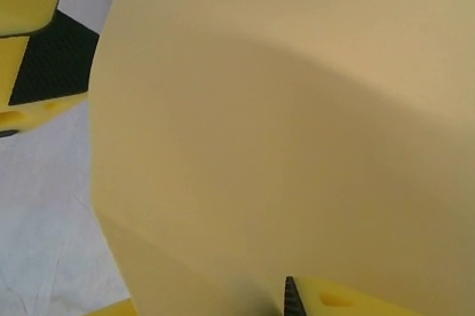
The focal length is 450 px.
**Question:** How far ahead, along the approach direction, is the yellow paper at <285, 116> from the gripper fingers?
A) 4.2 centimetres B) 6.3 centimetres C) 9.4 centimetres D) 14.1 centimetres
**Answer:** A

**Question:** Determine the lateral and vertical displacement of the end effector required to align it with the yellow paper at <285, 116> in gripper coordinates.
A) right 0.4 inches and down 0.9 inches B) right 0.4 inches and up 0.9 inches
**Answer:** B

